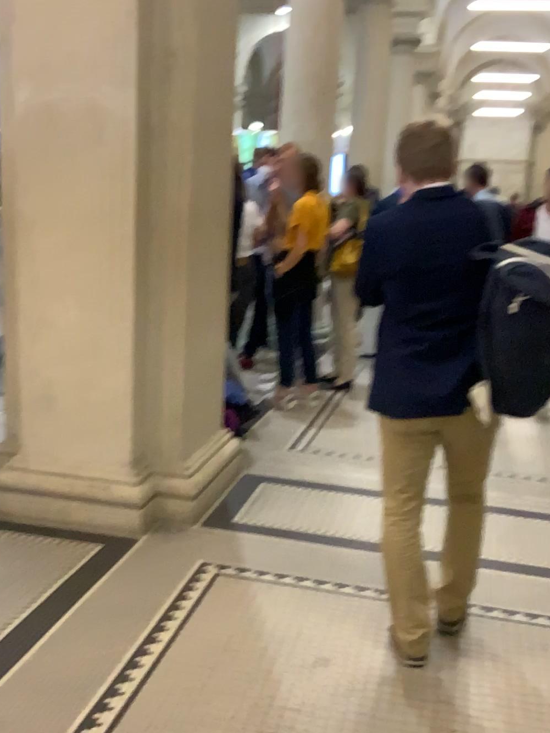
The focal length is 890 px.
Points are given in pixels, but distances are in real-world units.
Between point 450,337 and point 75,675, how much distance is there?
1.54 metres

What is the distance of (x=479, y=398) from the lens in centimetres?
263

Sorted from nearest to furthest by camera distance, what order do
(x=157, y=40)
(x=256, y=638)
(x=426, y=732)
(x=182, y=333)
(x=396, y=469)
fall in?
(x=426, y=732) < (x=396, y=469) < (x=256, y=638) < (x=157, y=40) < (x=182, y=333)

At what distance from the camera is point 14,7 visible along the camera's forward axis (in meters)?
3.60

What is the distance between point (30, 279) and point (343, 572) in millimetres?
1796

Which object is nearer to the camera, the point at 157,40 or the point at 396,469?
the point at 396,469

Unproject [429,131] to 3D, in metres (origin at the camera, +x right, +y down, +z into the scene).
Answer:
(0.47, -0.71, 2.70)

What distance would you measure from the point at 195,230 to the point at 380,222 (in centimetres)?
134

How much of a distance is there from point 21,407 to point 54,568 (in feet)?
2.66

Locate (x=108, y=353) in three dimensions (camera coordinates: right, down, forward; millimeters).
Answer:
(-707, -53, 3769)

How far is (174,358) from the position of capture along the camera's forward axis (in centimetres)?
389

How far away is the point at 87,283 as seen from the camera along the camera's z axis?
3735 millimetres

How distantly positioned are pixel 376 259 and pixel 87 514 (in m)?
1.84

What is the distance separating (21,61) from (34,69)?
0.06 metres

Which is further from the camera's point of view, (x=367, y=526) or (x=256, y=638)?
(x=367, y=526)

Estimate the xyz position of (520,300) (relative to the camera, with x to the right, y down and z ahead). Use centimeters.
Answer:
(67, -18, 244)

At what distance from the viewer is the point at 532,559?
3746 millimetres

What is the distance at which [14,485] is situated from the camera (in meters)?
3.89

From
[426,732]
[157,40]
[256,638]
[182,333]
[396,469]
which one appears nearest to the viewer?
[426,732]

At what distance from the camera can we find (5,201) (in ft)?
12.4

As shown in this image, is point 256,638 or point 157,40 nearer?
point 256,638

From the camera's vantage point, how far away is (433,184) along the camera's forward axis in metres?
2.69

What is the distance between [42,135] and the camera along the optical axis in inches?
144
